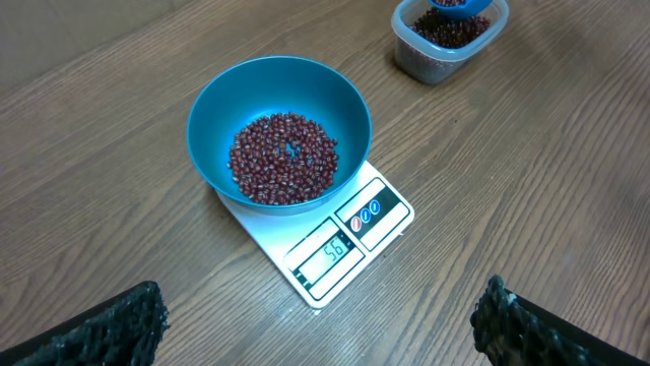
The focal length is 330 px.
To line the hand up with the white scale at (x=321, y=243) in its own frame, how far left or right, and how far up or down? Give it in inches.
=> It's 0.2 in left and 5.1 in down in the gripper's frame.
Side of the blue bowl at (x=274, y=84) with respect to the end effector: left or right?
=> The answer is left.
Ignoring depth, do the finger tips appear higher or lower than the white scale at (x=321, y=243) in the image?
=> The finger tips are lower in the image.
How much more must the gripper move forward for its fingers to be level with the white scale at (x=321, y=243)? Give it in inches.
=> 8.1 in in the pointing direction.
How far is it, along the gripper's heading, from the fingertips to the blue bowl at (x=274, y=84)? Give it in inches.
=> 11.7 in more.
